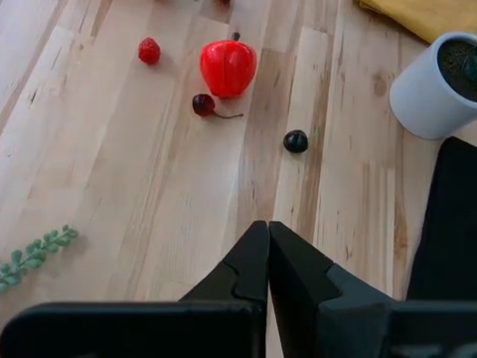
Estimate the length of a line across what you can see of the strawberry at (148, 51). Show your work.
Actual size ≈ 2.5 cm
Endpoints: (144, 62), (154, 41)
Size in pixels = sqrt((154 - 144)^2 + (62 - 41)^2) = 23 px
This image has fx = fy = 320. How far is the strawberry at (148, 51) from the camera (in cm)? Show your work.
Distance from the camera = focal length * actual size / size in pixels = 320 * 2.5 / 23 = 34.8 cm
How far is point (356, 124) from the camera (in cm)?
37.2
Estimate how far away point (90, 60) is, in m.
0.335
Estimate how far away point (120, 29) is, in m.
0.353
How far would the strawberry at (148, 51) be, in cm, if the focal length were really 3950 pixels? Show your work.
Distance from the camera = focal length * actual size / size in pixels = 3950 * 2.5 / 23 = 429.3 cm
